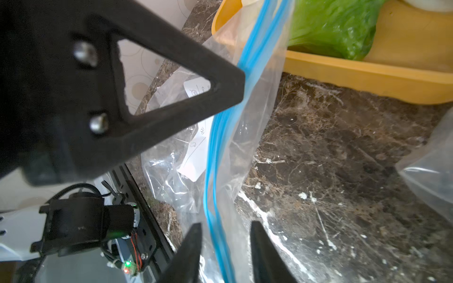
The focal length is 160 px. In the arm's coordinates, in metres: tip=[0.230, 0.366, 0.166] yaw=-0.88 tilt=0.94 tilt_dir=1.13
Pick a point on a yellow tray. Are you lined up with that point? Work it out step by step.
Yellow tray: at (404, 70)
Going straight down, the gripper lands at: (281, 216)
Error right in the picture ≈ 0.132 m
Error up in the picture ≈ 0.115 m
Picture right, in the arm's axes = (cos(yaw), sin(yaw)) = (cos(-0.88), sin(-0.88)) = (0.637, -0.771)
Picture up, in the arm's axes = (-sin(yaw), cos(yaw)) = (0.771, 0.637)
Move = error right × picture right + error up × picture up = 0.132 × (0.637, -0.771) + 0.115 × (0.771, 0.637) = (0.173, -0.029) m
Goal = tip + move = (0.230, 0.366) + (0.173, -0.029) = (0.403, 0.337) m
Length of the move = √(0.173² + (-0.029)²) = 0.175 m
Lined up (within 0.02 m)? 0.175 ≥ 0.02, so no
